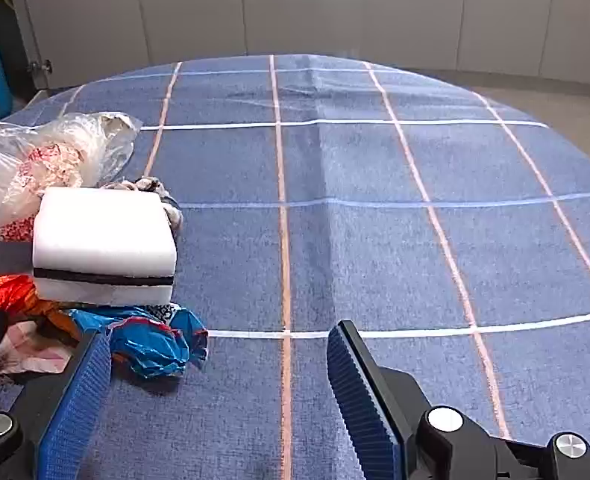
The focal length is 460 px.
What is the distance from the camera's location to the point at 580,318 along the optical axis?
0.20 m

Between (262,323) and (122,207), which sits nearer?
(122,207)

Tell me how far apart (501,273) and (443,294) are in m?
0.04

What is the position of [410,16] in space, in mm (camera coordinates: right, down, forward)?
(468, -828, 1567)

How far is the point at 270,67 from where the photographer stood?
1.343 feet

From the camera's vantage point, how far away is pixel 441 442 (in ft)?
0.24

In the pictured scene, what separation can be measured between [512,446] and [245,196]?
224 millimetres

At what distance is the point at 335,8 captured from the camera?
1.54m

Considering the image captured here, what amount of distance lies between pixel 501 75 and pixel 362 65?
1.67m

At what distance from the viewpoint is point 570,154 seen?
0.31 meters

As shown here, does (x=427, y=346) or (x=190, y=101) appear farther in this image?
(x=190, y=101)

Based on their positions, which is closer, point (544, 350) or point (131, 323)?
point (131, 323)

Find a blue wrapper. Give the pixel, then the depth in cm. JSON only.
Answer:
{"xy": [152, 337], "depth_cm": 17.1}

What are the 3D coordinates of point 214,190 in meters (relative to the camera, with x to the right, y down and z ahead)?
(-0.050, -0.031, 0.284)

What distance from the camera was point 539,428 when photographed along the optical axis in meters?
0.16

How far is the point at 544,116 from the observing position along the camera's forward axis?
1.64m

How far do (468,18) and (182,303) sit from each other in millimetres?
1790

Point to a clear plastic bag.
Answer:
(48, 169)

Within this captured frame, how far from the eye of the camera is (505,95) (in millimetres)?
1744
